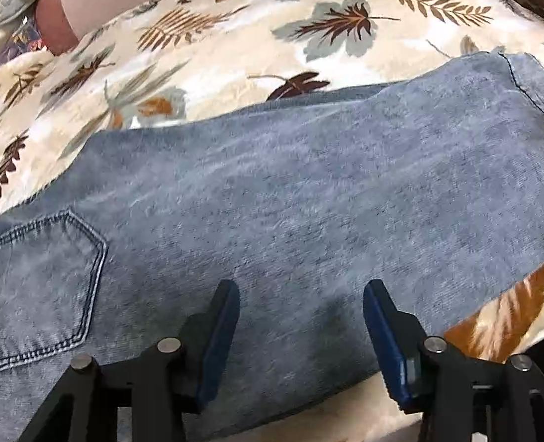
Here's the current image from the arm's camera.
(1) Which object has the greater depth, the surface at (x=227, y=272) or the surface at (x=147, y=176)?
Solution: The surface at (x=147, y=176) is further.
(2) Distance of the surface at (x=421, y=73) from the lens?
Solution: Estimated at 231 millimeters.
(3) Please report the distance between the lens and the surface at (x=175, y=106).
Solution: 268 millimeters or so.
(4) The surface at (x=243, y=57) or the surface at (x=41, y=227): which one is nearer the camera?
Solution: Pretty sure it's the surface at (x=41, y=227).
